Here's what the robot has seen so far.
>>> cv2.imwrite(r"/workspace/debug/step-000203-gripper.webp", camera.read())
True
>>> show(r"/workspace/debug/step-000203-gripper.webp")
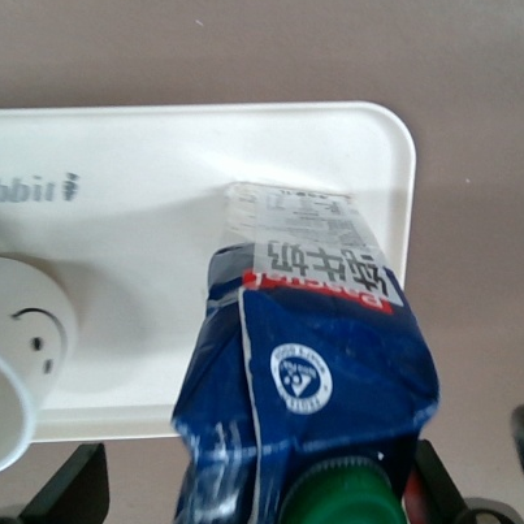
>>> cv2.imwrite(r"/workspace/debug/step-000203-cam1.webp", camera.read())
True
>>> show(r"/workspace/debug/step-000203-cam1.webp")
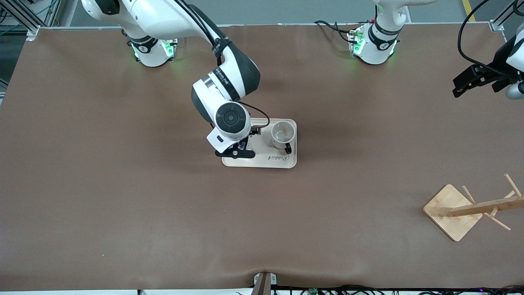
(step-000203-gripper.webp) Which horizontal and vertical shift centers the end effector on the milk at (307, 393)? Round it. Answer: 2 centimeters right; 3 centimeters up
